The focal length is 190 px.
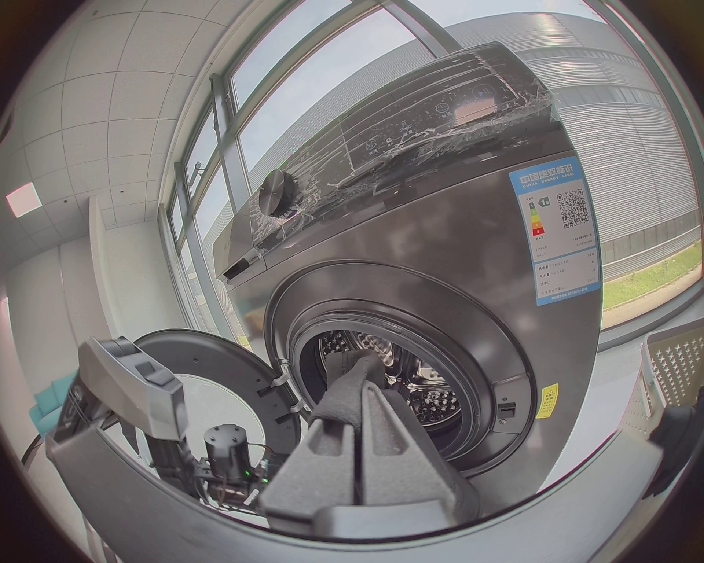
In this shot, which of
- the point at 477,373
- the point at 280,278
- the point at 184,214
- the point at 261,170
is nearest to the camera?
the point at 477,373

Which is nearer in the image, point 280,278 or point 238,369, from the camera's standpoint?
point 280,278

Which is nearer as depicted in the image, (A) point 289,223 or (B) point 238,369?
(A) point 289,223

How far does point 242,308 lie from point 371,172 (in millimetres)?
363

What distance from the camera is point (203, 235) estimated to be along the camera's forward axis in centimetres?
205.3

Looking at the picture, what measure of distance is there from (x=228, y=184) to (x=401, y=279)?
5.134 ft

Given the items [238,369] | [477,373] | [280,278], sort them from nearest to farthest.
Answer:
[477,373]
[280,278]
[238,369]

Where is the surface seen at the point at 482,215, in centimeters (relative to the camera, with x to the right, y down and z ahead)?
(10.2, -5.1, 12.6)

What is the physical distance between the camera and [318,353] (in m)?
0.396

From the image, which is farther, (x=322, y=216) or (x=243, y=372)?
(x=243, y=372)

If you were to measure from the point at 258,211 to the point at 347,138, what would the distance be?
0.168 metres

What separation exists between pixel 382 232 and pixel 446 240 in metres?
0.057

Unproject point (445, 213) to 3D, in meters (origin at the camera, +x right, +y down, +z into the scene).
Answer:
(0.076, -0.055, 0.140)

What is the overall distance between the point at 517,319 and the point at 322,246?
20.8 centimetres

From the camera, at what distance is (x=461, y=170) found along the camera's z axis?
123 mm

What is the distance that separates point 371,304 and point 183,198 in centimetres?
328.7

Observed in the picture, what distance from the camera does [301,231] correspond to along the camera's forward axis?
218 mm

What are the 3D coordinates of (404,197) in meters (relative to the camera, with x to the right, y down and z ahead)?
(0.045, -0.071, 0.151)

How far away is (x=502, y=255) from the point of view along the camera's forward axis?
0.127 meters

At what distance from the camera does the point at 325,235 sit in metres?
0.203

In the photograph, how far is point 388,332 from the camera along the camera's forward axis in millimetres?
207

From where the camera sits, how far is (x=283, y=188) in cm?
20.3

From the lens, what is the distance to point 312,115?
0.866 metres
